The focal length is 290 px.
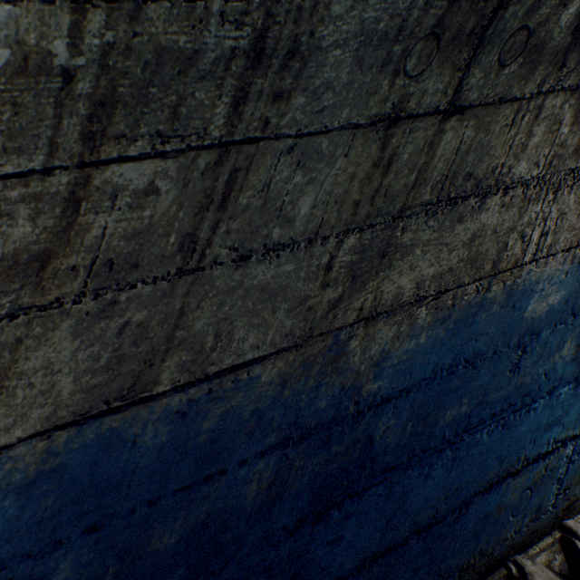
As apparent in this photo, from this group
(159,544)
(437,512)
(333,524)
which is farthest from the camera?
(437,512)

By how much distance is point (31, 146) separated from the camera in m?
0.58

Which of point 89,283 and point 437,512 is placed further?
point 437,512

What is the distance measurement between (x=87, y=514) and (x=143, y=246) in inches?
26.2

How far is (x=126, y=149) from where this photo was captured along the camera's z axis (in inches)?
25.0

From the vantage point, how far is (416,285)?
0.91 meters

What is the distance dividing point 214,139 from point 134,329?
49 cm

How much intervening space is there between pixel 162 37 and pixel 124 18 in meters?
0.07

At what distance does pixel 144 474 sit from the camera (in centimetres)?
73

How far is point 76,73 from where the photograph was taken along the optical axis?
57cm

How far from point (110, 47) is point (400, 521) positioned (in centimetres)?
151

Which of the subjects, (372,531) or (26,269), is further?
(372,531)

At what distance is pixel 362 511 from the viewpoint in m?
0.94

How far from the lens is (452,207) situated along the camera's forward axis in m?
0.92

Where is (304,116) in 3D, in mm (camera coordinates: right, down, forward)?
(38, -441, 736)

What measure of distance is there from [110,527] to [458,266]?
4.01 ft

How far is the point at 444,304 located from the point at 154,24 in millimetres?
1037

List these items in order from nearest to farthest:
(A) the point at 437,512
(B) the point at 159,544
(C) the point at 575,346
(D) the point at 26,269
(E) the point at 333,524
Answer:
1. (D) the point at 26,269
2. (B) the point at 159,544
3. (E) the point at 333,524
4. (A) the point at 437,512
5. (C) the point at 575,346

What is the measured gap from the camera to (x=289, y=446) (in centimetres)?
84

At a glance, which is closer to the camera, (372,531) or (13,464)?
(13,464)

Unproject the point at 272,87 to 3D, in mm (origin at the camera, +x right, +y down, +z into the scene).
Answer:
(-42, -483, 692)

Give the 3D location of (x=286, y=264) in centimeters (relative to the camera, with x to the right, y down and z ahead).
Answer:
(-1, -7, 79)

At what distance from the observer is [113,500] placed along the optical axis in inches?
28.3
